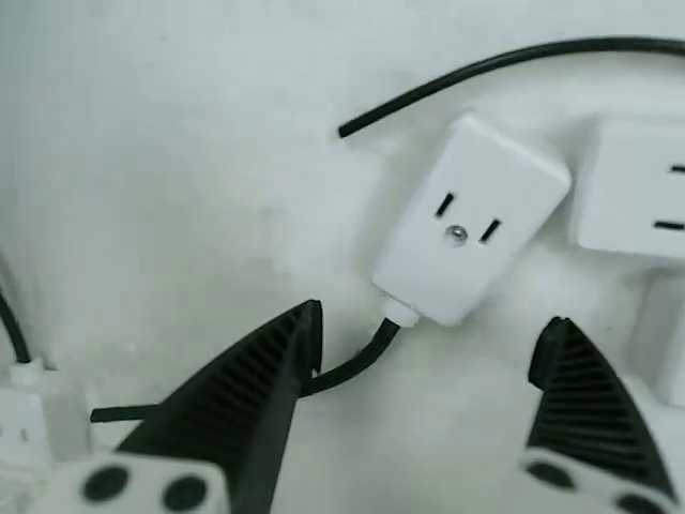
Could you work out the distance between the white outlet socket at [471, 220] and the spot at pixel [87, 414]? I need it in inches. 7.3
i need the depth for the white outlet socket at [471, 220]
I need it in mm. 128
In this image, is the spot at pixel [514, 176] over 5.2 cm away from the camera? yes
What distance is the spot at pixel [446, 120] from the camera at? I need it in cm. 13.8
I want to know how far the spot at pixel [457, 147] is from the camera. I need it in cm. 12.3
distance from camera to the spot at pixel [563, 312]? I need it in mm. 144
